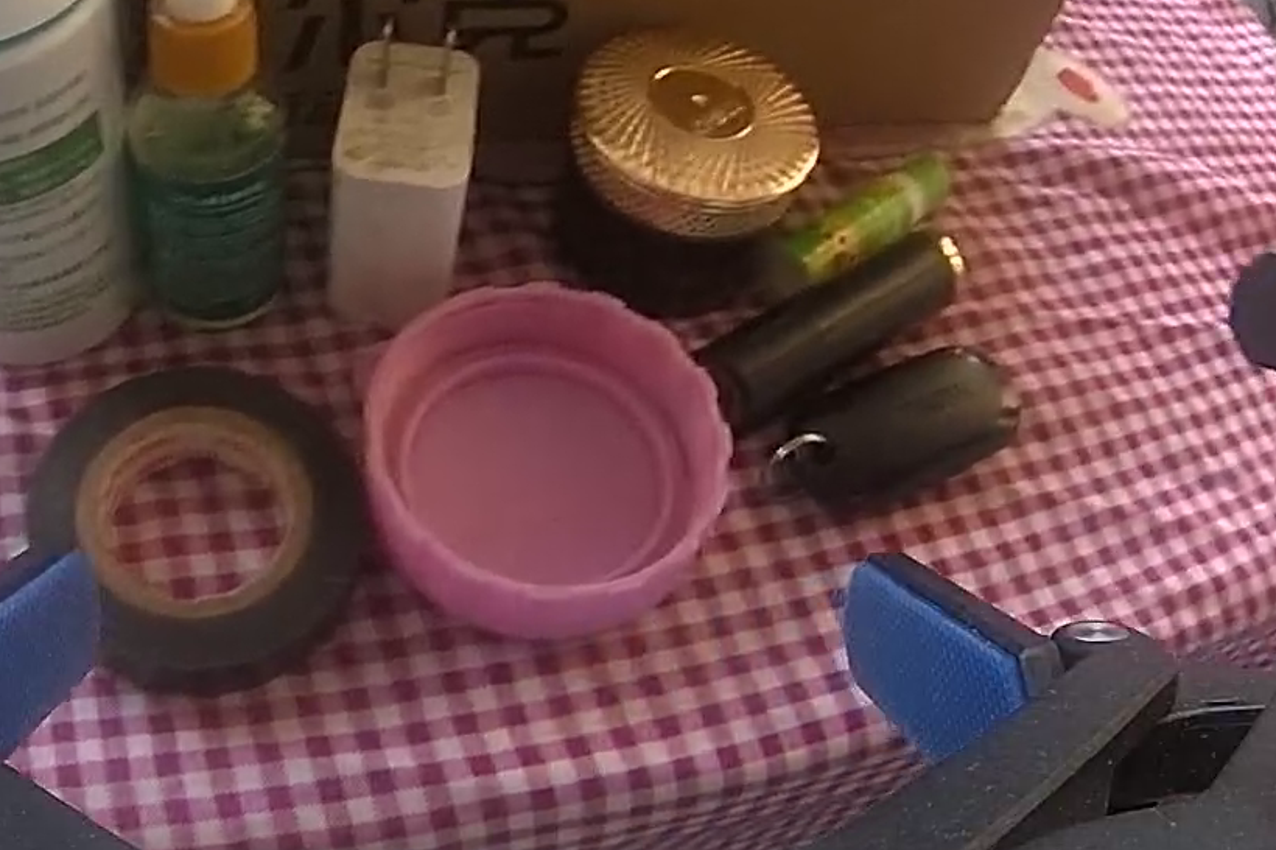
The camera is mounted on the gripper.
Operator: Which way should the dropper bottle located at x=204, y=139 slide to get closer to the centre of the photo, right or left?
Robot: right
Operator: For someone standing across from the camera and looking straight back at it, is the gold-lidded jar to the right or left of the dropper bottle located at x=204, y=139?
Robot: left
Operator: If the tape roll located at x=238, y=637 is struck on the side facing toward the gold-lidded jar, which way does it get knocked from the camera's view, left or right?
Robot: left
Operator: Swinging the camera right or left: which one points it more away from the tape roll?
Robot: right
